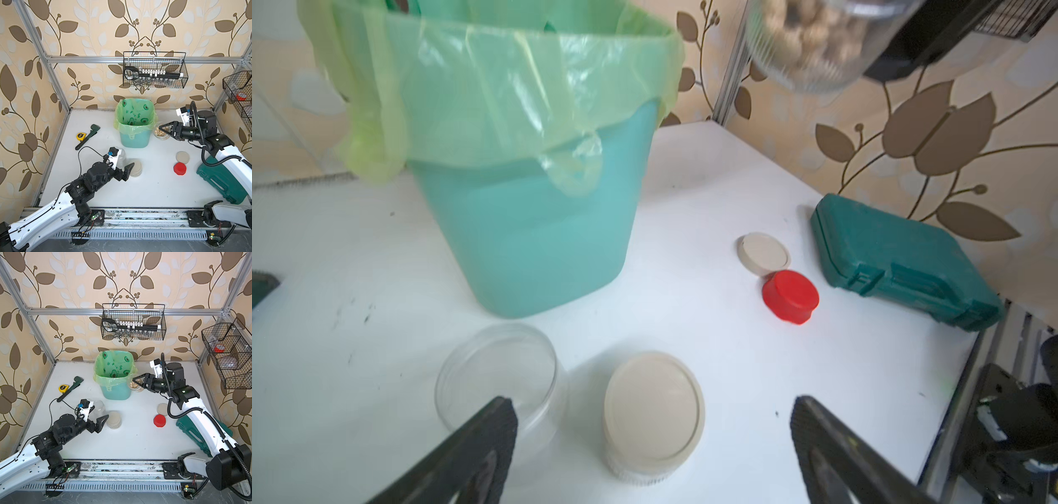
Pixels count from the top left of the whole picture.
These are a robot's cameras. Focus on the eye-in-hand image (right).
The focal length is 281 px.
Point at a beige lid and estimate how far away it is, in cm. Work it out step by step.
Pixel: (653, 410)
Endpoints: (603, 418), (704, 418)
Size in pixels = 704 - 603 = 101 px
Physical size ≈ 7.7 cm
Depth = focal length * physical size / size in pixels = 281 * 7.7 / 101 = 21.4 cm
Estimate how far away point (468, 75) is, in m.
0.133
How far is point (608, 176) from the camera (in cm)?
23.0
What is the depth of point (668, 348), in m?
0.325
